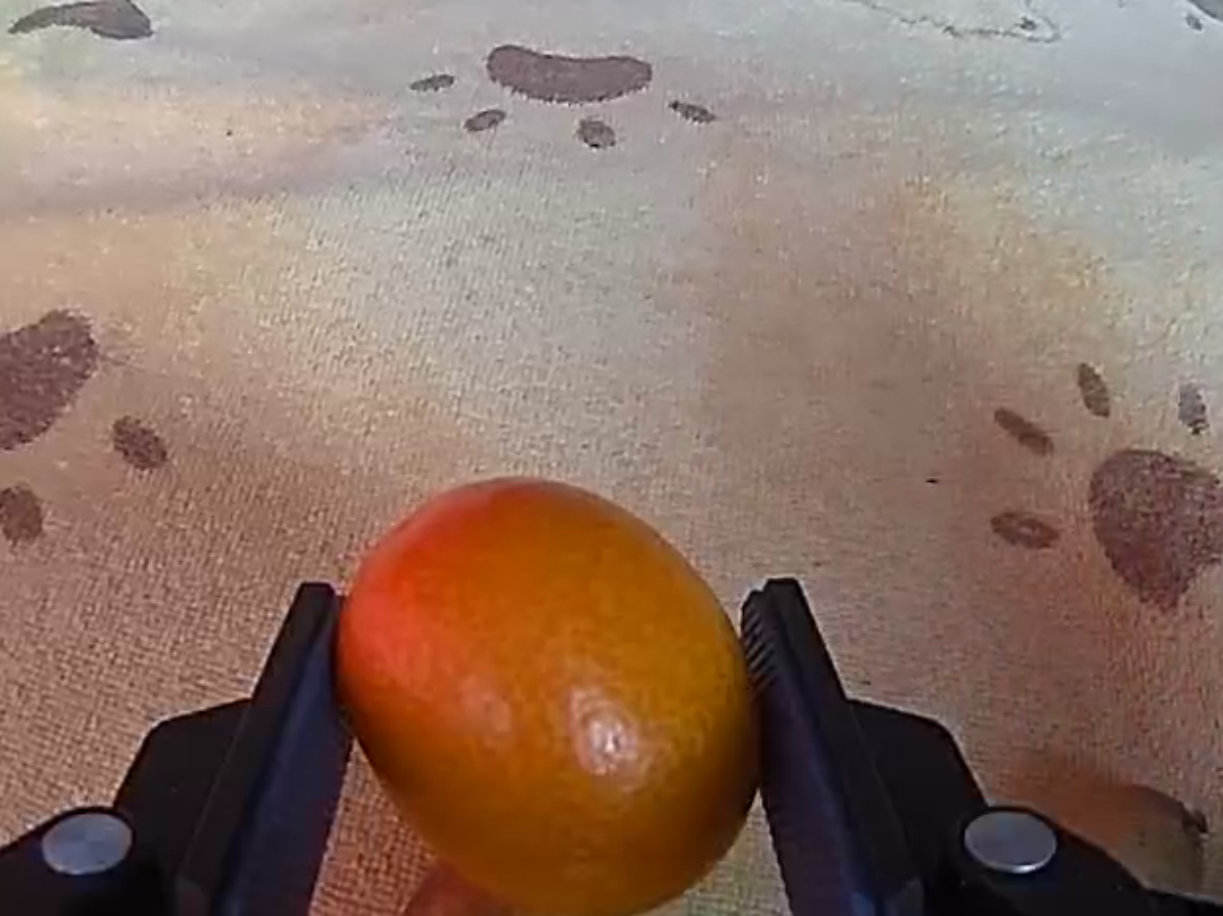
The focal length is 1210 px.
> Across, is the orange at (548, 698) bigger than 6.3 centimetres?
no
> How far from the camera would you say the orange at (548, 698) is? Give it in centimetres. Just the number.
10
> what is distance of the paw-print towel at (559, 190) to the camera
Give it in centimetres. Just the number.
27
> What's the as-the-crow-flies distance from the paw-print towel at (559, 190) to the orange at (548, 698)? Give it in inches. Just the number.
7
